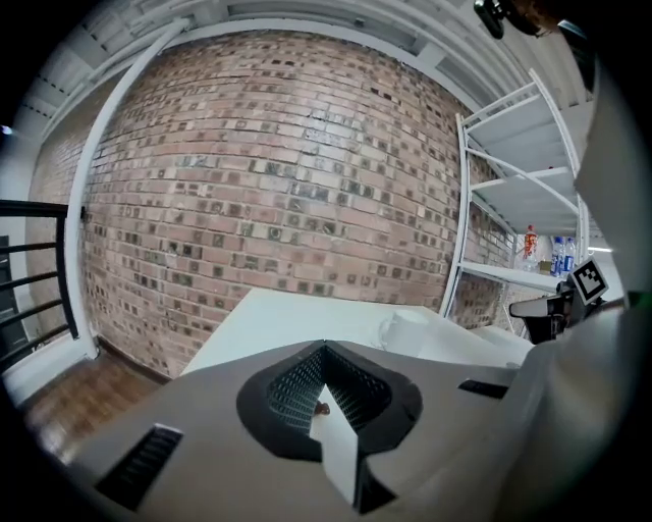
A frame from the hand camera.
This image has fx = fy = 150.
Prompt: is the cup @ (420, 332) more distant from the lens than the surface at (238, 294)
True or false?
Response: false

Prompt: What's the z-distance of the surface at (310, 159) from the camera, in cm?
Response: The surface at (310, 159) has a depth from the camera of 52.8 cm.

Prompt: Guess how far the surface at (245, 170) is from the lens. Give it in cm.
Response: The surface at (245, 170) is at a depth of 48.9 cm.

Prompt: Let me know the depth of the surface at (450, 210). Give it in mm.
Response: Along the camera's viewing axis, the surface at (450, 210) is 670 mm out.

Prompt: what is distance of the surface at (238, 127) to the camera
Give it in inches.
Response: The surface at (238, 127) is at a depth of 18.1 in.

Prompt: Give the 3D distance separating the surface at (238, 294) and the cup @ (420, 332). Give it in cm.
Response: Straight-line distance, the surface at (238, 294) to the cup @ (420, 332): 58.7 cm.

